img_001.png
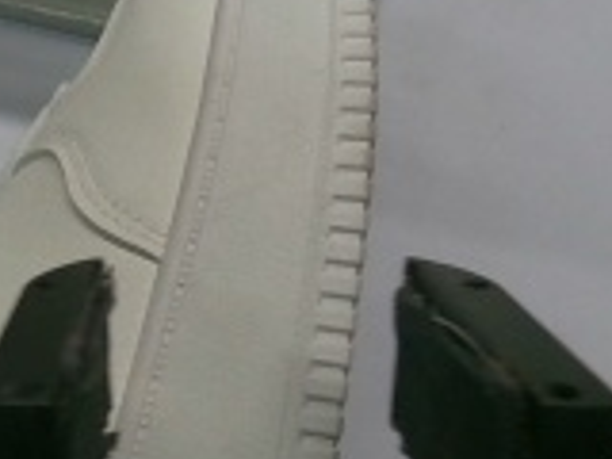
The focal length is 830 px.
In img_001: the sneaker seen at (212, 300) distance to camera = 0.13 m.
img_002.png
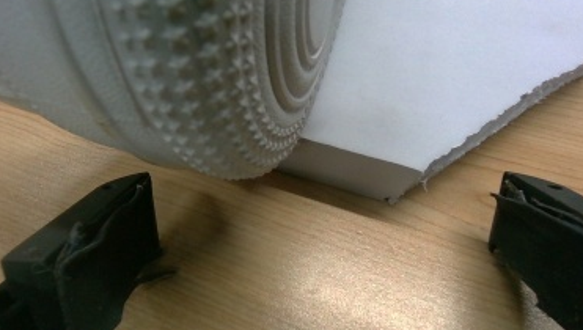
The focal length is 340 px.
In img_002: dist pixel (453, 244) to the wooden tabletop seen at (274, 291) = 0.05 m.
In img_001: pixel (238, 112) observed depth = 0.14 m.
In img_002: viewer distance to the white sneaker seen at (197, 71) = 0.04 m.
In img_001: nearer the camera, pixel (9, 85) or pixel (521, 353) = Pixel (521, 353).
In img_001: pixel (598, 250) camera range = 0.26 m.
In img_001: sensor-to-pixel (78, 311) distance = 0.09 m.
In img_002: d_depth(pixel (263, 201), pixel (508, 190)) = 0.03 m.
